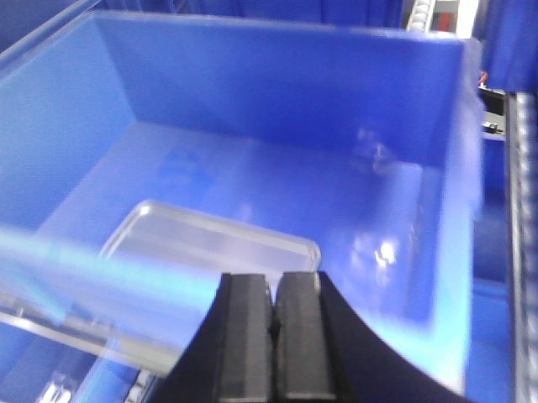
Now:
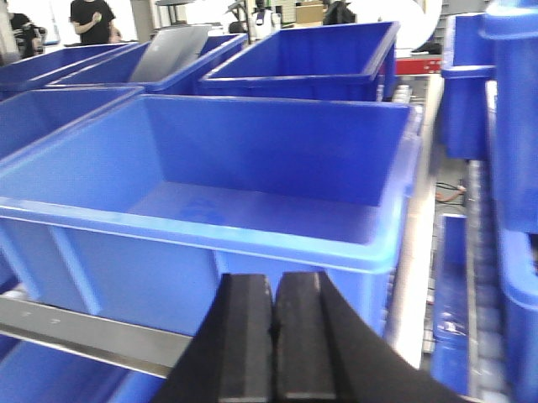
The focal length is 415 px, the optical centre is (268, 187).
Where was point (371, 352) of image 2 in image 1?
on the gripper
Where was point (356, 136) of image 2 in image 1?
[384, 77]
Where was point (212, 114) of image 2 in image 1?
[190, 39]
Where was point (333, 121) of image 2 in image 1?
[354, 56]
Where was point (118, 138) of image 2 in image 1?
[66, 76]
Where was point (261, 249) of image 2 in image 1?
hidden
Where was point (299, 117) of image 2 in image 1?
[308, 49]
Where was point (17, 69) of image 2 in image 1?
out of view
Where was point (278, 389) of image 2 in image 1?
on the gripper
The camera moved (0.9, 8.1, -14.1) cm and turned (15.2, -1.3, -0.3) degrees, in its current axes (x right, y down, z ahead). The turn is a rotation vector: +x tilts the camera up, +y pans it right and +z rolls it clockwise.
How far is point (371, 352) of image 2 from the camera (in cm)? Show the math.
Same point in image 1: it moves with the camera, so can't triangulate
Depth by eye ≈ 8.1 cm
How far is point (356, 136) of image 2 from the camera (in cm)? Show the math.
Same point in image 1: (384, 77)
Lens distortion: small
With the camera's turn undone = (384, 77) rotated by (-15.2, 1.3, 0.3) degrees = (390, 190)
Parallax in y = 190 − 136 = 54 px
Pixels from centre = 190 − 187 = 3 px
Depth = (focal length × move down − pixels from centre × move ahead) ÷ parallax = (415 × 8.1 − 3 × (-14.1)) ÷ 54 = (3361.5 − (-42.3)) ÷ 54 = 3403.8 ÷ 54 = 63.0 cm
